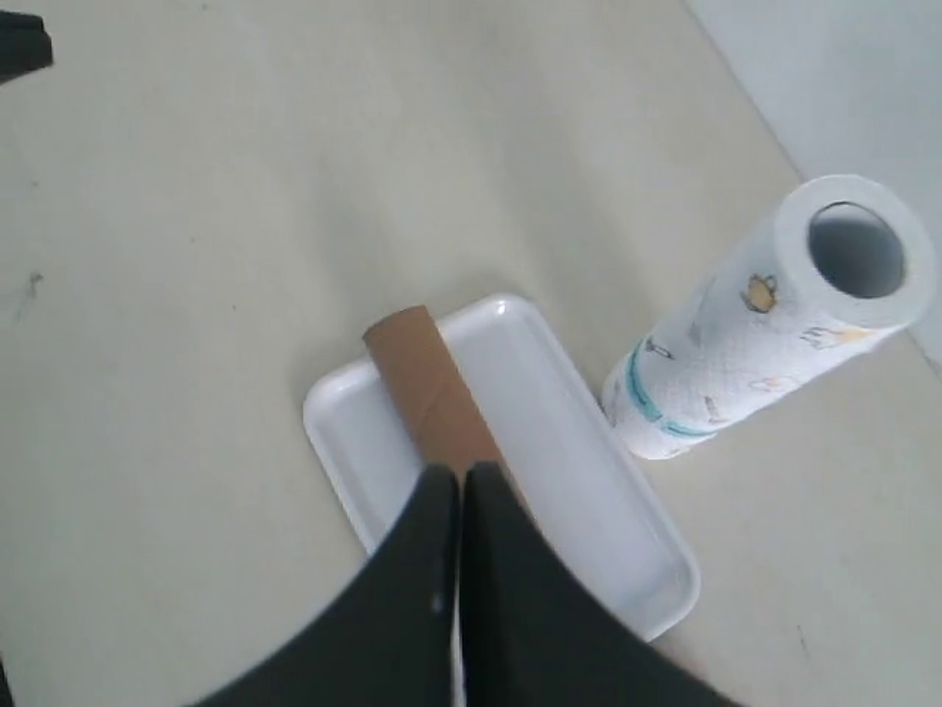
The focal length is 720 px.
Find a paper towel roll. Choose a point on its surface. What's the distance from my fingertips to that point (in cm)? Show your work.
Where the fingertips would meet: at (465, 516), depth ≈ 12.0 cm
Paper towel roll: at (786, 335), depth ≈ 35.2 cm
Forward = object depth − fingertip depth = 35.2 − 12.0 = 23.2 cm
Right of the fingertips ≈ 15.4 cm
Down from the fingertips ≈ -2.6 cm
Distance = √(forward² + right² + down²) = √(23.2² + 15.4² + (-2.6)²) = 28.0 cm
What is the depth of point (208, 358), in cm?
52.8
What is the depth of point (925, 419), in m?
0.608
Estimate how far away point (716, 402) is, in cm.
43.6
